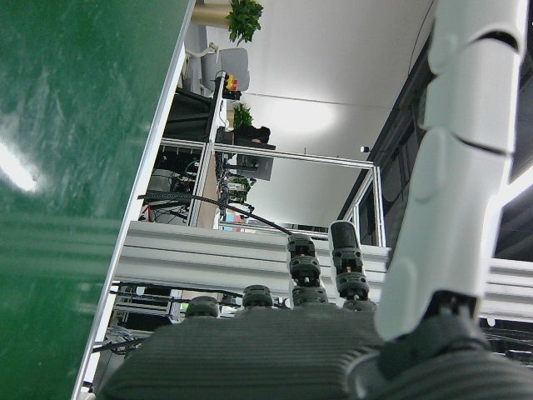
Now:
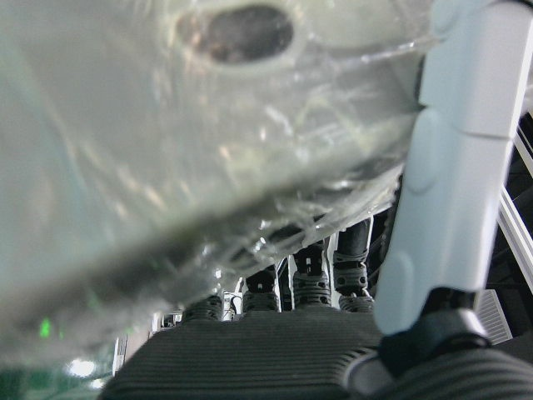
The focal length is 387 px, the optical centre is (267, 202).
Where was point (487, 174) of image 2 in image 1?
moved
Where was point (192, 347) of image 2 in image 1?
moved
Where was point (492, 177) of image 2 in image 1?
moved
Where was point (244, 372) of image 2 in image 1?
moved
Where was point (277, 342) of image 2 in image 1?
moved
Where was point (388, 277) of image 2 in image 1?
moved
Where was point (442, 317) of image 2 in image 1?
on the gripper
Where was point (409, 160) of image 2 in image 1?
moved
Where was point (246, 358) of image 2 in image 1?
moved
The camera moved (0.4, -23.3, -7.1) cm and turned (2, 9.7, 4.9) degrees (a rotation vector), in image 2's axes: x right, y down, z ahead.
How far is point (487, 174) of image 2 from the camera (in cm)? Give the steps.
Same point in image 1: it moved, so can't triangulate
Depth by eye ≈ 12.5 cm
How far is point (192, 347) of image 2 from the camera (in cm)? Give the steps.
Same point in image 1: it moved, so can't triangulate
Depth by eye ≈ 14.9 cm
